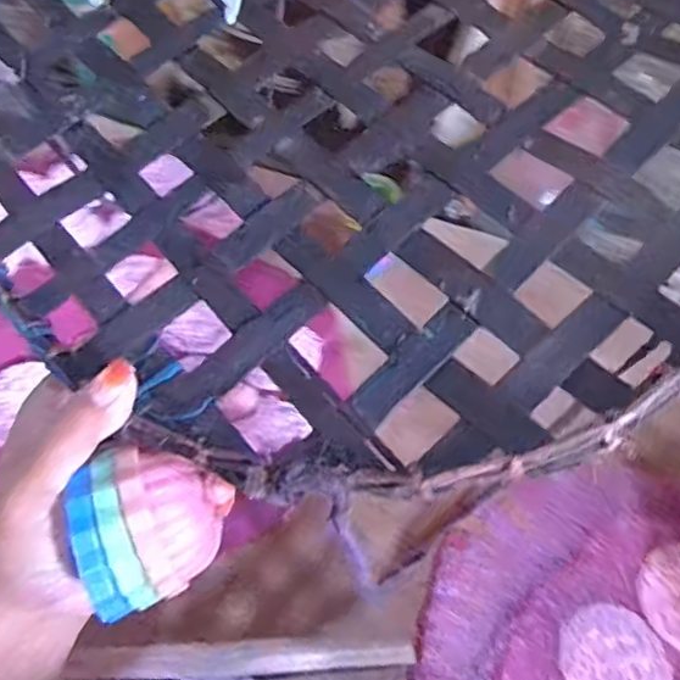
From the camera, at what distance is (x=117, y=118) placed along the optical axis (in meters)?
0.314

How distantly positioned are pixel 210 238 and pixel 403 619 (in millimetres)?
405

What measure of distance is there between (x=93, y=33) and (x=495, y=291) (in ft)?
0.775

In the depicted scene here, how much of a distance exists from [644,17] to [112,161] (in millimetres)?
252

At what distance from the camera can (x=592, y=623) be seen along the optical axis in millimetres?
565

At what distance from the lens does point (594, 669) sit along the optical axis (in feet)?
1.800

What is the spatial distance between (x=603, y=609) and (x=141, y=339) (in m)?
0.461

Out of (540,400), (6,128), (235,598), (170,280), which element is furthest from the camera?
(235,598)

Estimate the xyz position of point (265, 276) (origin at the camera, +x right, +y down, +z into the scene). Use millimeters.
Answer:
(-29, -26, 274)

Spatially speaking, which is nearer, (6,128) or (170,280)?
(170,280)

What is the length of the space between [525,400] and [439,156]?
0.111 m

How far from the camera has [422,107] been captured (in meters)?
0.296

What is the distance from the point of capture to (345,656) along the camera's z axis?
20.98 inches

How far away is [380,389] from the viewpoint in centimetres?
24.8

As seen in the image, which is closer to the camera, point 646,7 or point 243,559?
point 646,7

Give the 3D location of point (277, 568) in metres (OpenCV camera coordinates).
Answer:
(-0.050, 0.181, 0.590)

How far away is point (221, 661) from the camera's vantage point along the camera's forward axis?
1.701ft

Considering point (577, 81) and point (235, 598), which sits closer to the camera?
point (577, 81)

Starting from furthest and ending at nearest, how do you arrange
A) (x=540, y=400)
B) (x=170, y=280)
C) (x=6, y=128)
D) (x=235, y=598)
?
(x=235, y=598), (x=6, y=128), (x=170, y=280), (x=540, y=400)

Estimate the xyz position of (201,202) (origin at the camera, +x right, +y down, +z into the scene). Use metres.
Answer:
(-0.058, -0.058, 0.290)

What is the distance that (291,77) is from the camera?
31.5 cm

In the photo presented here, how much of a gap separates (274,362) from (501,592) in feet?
1.313

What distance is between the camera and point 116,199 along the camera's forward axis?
0.300 metres
